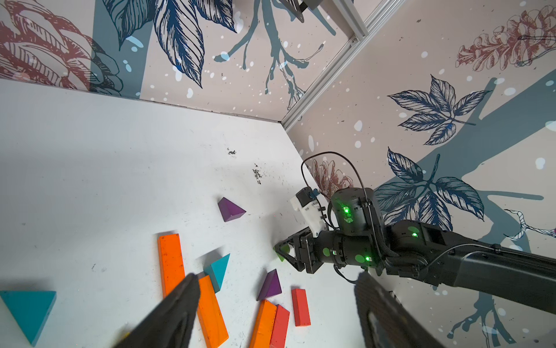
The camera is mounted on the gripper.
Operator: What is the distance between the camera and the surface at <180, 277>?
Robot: ~0.294 metres
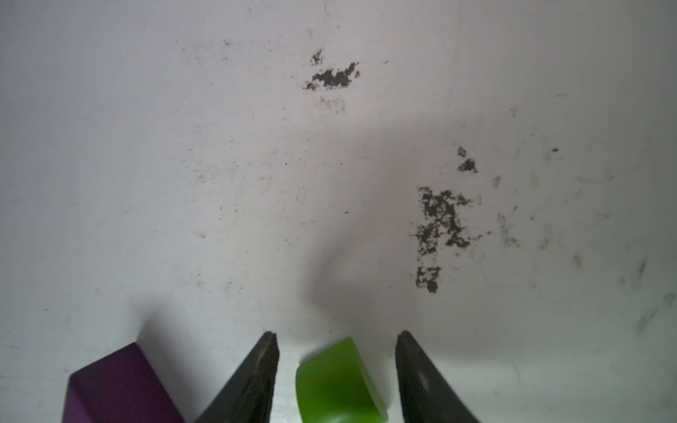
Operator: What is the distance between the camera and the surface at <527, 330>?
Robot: ~0.110 metres
